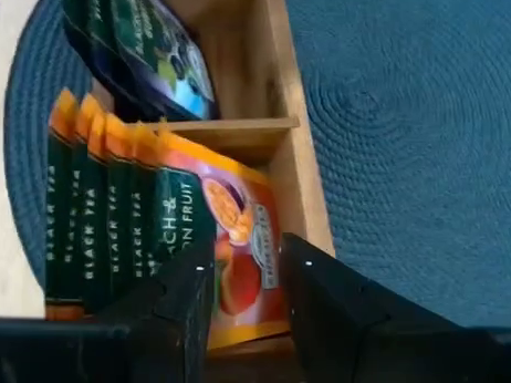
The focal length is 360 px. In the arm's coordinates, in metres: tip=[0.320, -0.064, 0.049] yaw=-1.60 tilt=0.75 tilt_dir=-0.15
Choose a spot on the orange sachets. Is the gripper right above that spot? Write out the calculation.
Orange sachets: at (153, 221)
Spot straight below the gripper: (237, 251)
Offset right in the picture ≈ -0.026 m
Offset up in the picture ≈ 0.006 m
Picture right, in the arm's axes = (cos(yaw), sin(yaw)) = (cos(-1.60), sin(-1.60)) = (-0.029, -1.000)
Picture up, in the arm's axes = (-sin(yaw), cos(yaw)) = (1.000, -0.029)
Move = offset right × picture right + offset up × picture up = -0.026 × (-0.029, -1.000) + 0.006 × (1.000, -0.029) = (0.007, 0.026) m
Target = tip + move = (0.320, -0.064) + (0.007, 0.026) = (0.327, -0.038) m
Length of the move = √(0.007² + 0.026²) = 0.027 m
Lined up (within 0.02 m)? 0.027 ≥ 0.02, so no
